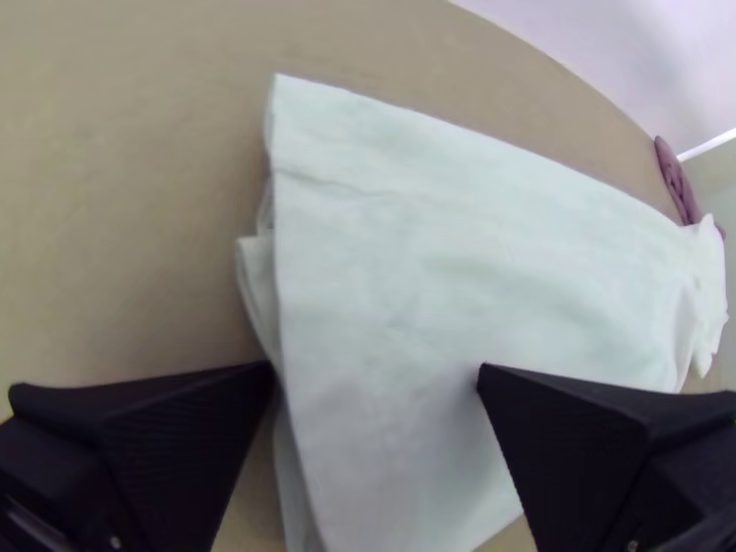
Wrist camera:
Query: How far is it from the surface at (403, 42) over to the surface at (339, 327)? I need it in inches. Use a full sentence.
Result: The vector from the surface at (403, 42) to the surface at (339, 327) has a length of 7.4 inches.
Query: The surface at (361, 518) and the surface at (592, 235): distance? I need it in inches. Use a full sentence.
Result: The estimated distance from the surface at (592, 235) to the surface at (361, 518) is 7.2 inches.
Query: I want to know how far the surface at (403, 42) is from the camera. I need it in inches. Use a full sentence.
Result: The estimated depth of the surface at (403, 42) from the camera is 7.4 inches.
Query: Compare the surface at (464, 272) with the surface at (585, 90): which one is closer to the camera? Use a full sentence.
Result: Between the surface at (464, 272) and the surface at (585, 90), the one closer to the camera is the surface at (464, 272).
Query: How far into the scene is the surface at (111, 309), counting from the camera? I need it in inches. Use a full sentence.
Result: The depth of the surface at (111, 309) is 3.7 inches.
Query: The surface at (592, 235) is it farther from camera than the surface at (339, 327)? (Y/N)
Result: Y
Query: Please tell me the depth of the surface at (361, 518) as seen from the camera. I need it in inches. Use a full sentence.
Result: The surface at (361, 518) is at a depth of 3.8 inches.
